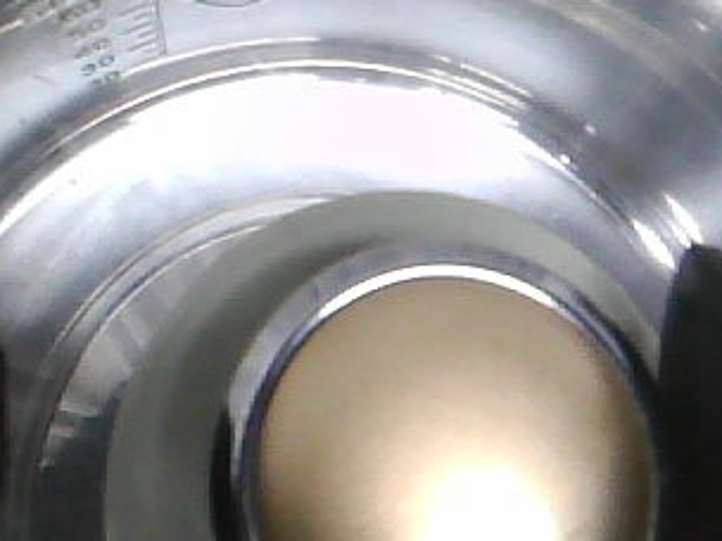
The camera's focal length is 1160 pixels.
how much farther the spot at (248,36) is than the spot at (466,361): 0.106 meters
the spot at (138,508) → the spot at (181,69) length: 0.109 meters
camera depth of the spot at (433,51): 0.227 meters
